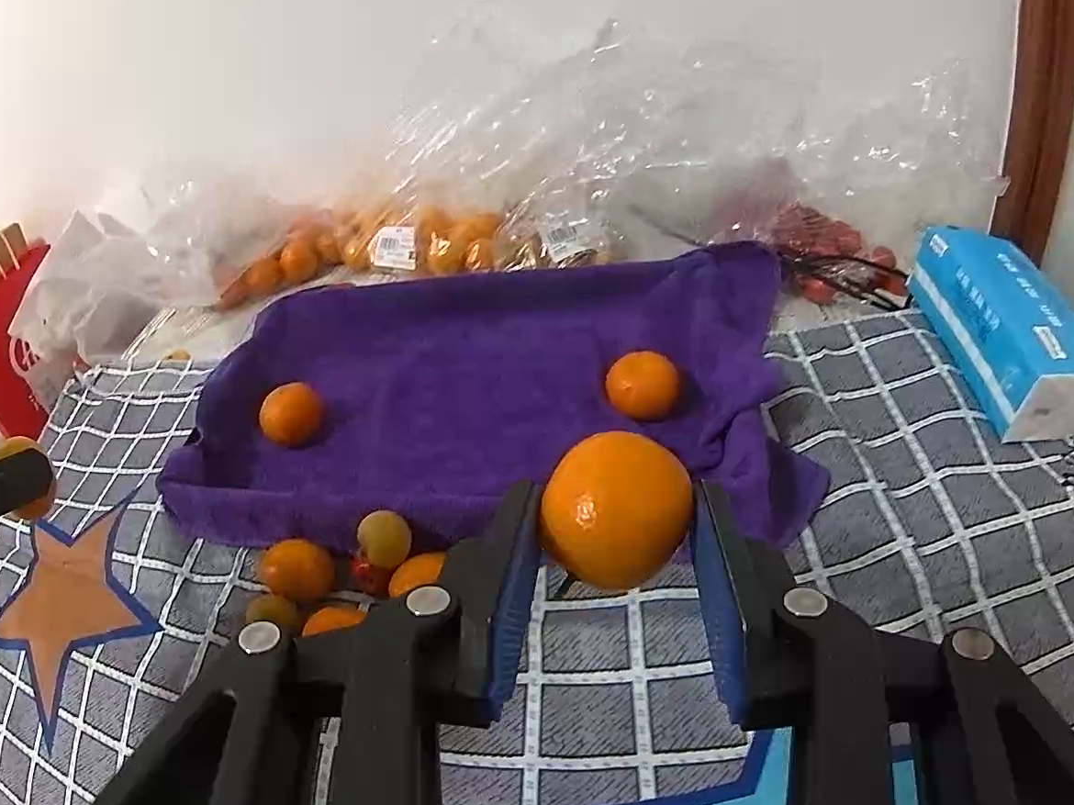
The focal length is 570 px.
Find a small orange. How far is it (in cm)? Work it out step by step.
Location: (643, 384)
Edges: (605, 385), (679, 385)
Apparent size = 679 - 605 = 74 px
True size ≈ 4.1 cm
Distance from the camera = focal length × true size / apparent size = 570 × 4.1 / 74 = 31.6 cm
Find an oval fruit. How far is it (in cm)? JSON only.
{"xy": [292, 413], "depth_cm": 29.8}
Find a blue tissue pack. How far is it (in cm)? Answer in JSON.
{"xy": [1042, 375], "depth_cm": 23.9}
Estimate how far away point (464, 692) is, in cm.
6.1
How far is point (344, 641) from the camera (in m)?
0.068
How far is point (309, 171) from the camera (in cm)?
52.8
